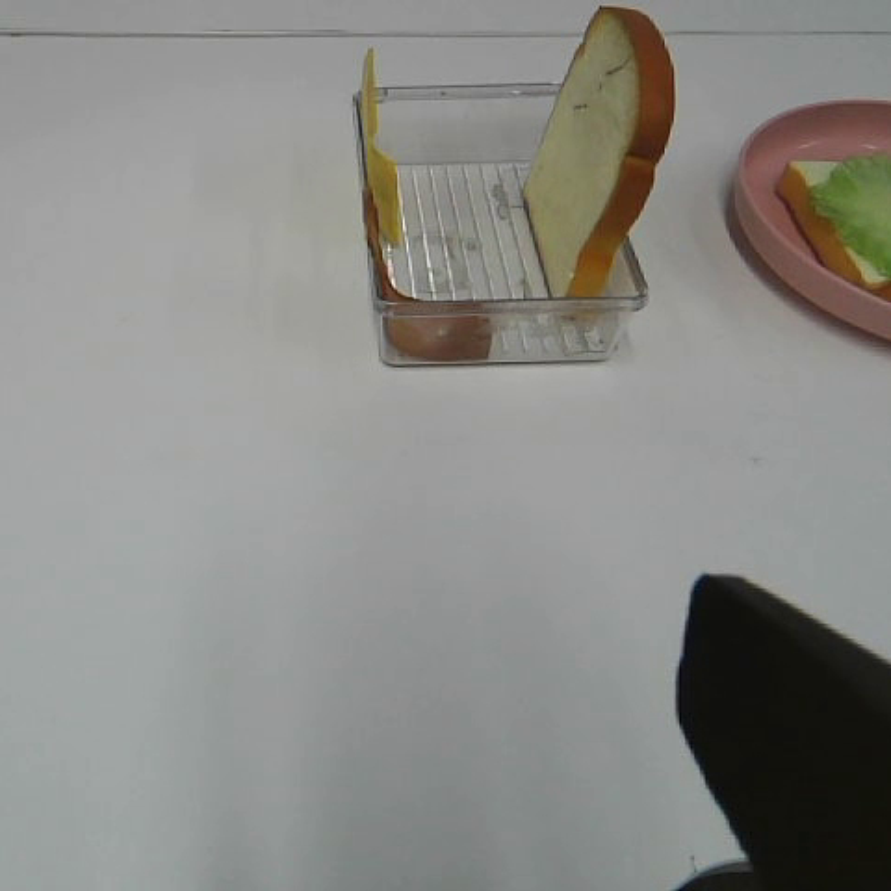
left or right of the gripper, the bread at (x=606, y=138)? Return JSON.
=> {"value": "right"}
In the tool frame, what's the up-or-down component of the offset to the bread at (x=606, y=138) from the tool axis? Use centimetres. Return JSON. Use signs: + is down.
=> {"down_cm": -3.5}
How much more must the gripper move forward for its fingers to be level with the bread at (x=606, y=138)? Use centimetres. Return JSON.
=> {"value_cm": 35.9}
